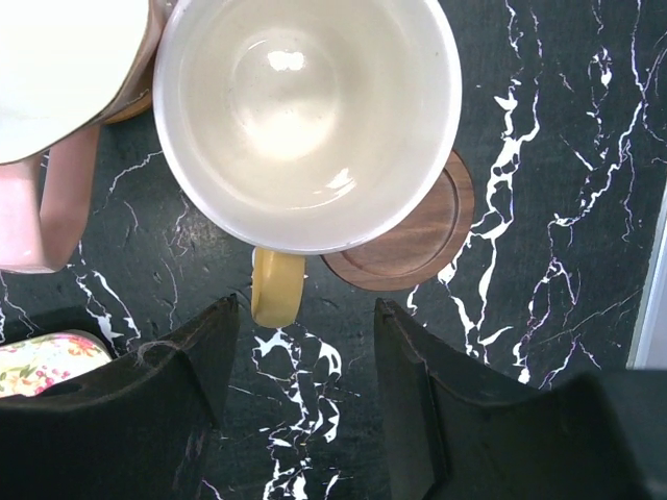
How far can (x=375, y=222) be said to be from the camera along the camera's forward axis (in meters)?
0.134

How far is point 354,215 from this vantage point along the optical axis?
0.460 ft

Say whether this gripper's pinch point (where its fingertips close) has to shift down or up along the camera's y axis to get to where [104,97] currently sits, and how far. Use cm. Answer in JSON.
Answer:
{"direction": "up", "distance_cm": 5.1}

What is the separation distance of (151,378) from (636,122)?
0.937 feet

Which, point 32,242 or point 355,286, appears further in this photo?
point 355,286

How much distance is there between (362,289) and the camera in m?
0.261

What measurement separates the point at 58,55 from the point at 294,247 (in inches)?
2.77

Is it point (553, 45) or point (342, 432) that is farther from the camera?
point (342, 432)

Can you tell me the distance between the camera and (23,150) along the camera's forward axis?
9.4 centimetres

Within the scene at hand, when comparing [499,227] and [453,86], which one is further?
[499,227]

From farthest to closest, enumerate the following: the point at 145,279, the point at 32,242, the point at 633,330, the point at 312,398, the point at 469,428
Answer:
the point at 633,330 → the point at 312,398 → the point at 145,279 → the point at 32,242 → the point at 469,428

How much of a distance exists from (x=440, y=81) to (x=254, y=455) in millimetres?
259

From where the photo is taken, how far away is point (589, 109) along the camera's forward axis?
247 mm

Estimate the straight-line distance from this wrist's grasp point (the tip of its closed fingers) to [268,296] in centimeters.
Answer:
1.5

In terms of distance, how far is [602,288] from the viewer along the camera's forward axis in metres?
0.297

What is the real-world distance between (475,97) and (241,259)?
148mm

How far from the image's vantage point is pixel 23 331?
0.757 ft

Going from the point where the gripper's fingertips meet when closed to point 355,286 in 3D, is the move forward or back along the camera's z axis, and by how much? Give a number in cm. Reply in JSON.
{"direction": "forward", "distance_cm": 11.1}

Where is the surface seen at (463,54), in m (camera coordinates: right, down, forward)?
(0.064, -0.096, 0.223)

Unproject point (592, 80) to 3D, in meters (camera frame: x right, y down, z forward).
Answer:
(0.138, -0.090, 0.241)

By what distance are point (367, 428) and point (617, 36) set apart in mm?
271

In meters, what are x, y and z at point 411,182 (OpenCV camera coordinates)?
(0.023, -0.020, 0.135)

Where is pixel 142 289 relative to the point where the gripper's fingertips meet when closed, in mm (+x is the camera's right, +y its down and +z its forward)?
(-90, 1, 86)

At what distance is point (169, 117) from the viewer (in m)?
0.110

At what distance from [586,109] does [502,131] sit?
49mm

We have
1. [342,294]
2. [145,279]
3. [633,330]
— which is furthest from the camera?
[633,330]

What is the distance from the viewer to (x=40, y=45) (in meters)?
0.091
